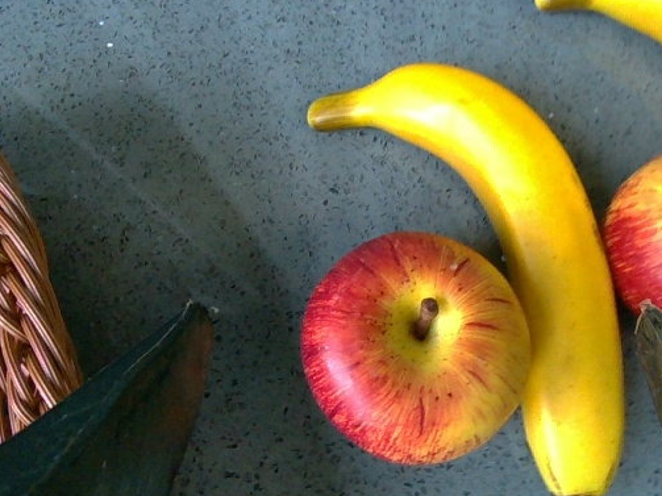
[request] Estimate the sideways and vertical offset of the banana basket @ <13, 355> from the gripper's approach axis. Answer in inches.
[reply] The gripper should go 4.2 inches left and 1.4 inches down.
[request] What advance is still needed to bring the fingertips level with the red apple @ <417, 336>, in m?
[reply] Estimated 0.044 metres.
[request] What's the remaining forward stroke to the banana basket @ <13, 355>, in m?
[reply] Close to 0.026 metres.
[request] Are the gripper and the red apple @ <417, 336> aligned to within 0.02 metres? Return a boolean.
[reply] false
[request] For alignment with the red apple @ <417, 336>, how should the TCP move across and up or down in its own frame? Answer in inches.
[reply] To center the red apple @ <417, 336> on the tool axis, the gripper moves 0.2 inches right and 1.8 inches down.
